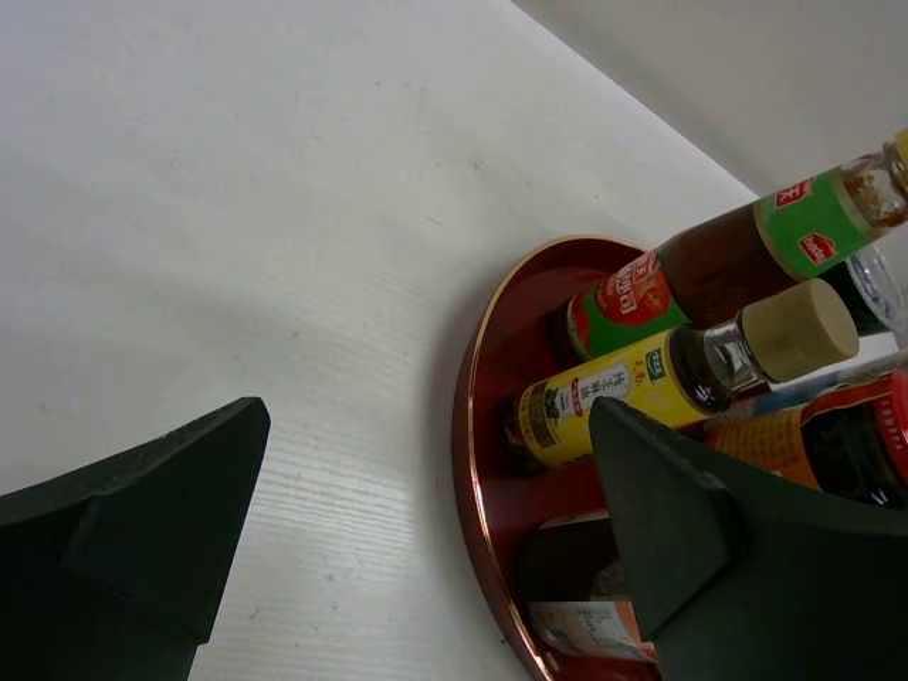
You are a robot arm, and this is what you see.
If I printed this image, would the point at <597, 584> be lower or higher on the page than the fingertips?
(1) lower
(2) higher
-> 1
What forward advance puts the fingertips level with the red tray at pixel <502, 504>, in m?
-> 0.029 m
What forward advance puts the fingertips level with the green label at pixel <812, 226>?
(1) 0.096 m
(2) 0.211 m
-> 1
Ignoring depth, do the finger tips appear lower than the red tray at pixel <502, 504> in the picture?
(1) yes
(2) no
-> 2
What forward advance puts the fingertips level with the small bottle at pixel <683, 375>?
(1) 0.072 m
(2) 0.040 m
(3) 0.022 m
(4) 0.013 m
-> 2
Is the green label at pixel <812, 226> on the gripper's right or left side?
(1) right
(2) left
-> 1
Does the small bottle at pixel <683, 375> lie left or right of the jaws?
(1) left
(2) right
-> 2
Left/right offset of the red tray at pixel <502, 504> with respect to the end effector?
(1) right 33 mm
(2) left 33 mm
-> 1
